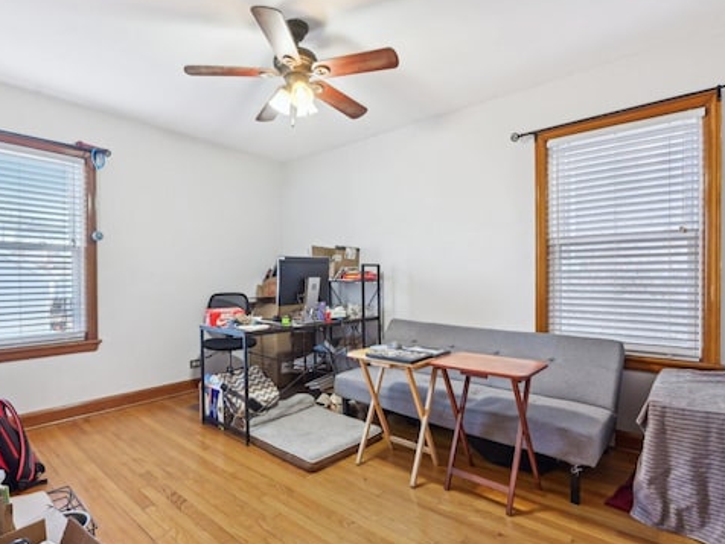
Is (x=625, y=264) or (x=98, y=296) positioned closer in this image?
(x=625, y=264)

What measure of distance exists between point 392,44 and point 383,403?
2.34 metres

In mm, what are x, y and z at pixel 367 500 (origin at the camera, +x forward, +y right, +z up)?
(2103, 23, -1194)

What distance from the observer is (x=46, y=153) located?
3114 millimetres

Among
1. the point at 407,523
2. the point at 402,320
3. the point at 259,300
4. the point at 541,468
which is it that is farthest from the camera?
the point at 259,300

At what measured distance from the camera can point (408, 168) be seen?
3801mm

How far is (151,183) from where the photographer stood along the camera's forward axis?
3742 mm

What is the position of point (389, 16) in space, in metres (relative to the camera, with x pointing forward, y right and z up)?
(2.21, 0.14, 1.37)

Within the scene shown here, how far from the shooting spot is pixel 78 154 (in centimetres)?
328

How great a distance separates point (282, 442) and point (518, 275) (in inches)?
82.8

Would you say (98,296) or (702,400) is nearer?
(702,400)

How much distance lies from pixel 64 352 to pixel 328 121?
2.94 m

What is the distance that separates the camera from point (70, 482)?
7.32 feet

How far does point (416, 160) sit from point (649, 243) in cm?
191

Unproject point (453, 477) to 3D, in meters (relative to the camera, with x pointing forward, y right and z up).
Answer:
(2.35, 0.52, -1.19)

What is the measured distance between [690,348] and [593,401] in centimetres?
67

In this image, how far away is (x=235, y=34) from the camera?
233cm

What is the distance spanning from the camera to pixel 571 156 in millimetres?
2936

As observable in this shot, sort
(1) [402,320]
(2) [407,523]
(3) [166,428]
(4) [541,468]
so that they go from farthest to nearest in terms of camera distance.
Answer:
(1) [402,320]
(3) [166,428]
(4) [541,468]
(2) [407,523]

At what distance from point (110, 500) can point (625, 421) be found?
121 inches

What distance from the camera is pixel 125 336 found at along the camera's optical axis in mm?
3556

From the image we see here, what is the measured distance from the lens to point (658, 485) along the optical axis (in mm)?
1896

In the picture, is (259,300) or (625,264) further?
(259,300)
